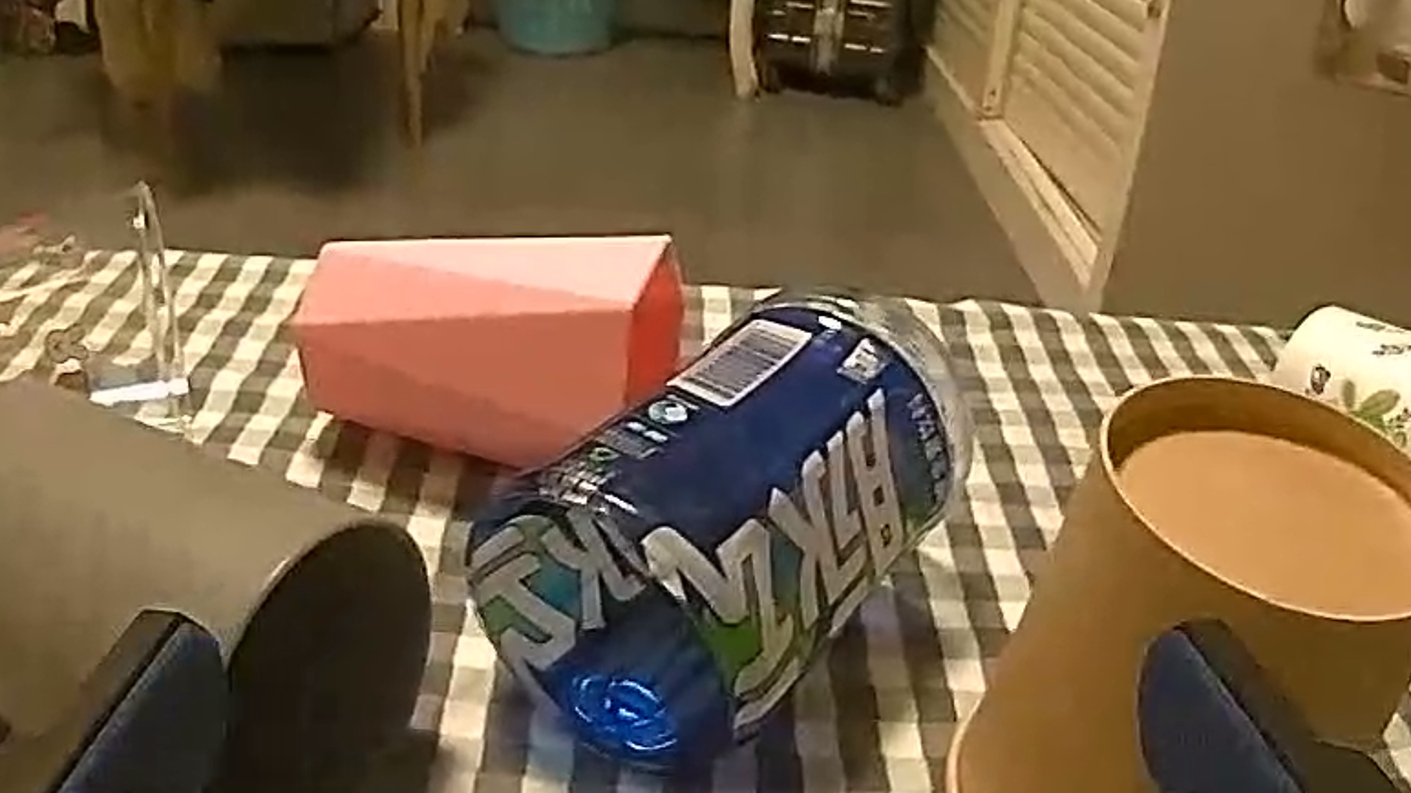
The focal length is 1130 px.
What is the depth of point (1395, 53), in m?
1.13
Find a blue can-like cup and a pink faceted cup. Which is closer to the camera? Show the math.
Blue can-like cup: pixel (722, 519), depth ≈ 19.9 cm
Pink faceted cup: pixel (485, 337), depth ≈ 28.4 cm
Comparison: 19.9 < 28.4
Answer: blue can-like cup
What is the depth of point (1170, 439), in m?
0.20
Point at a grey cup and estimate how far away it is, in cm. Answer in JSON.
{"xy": [137, 574], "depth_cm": 16.6}
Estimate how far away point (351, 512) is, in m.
0.19
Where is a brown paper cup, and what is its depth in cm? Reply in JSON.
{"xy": [1103, 717], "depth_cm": 17.5}
